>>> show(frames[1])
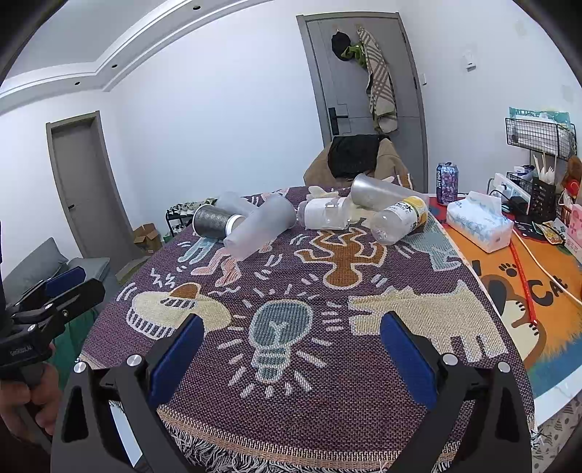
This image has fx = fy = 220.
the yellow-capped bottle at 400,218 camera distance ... 35.1 centimetres
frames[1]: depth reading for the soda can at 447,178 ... 45.1 centimetres
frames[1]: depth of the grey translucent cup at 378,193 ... 48.6 centimetres
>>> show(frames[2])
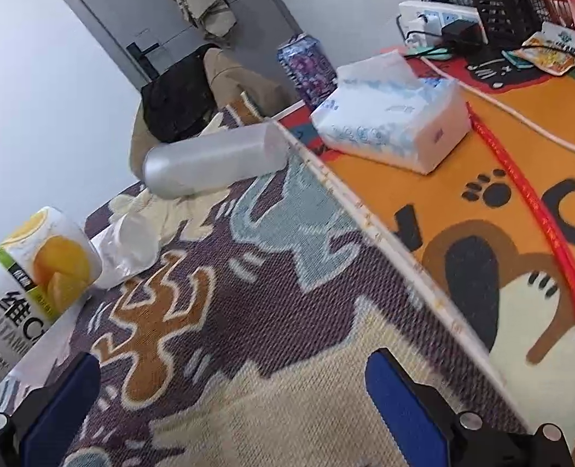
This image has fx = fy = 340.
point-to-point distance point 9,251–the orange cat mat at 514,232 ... 31.0 centimetres
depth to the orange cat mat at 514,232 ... 18.7 centimetres
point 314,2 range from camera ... 122.8 centimetres
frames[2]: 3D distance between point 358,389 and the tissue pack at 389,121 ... 20.1 centimetres
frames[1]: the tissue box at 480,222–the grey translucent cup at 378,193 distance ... 24.9 centimetres
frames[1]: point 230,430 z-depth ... 15.2 centimetres
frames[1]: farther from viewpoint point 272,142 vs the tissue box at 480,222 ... Point 272,142
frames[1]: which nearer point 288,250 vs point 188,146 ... Point 288,250
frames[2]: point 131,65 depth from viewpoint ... 141.4 centimetres
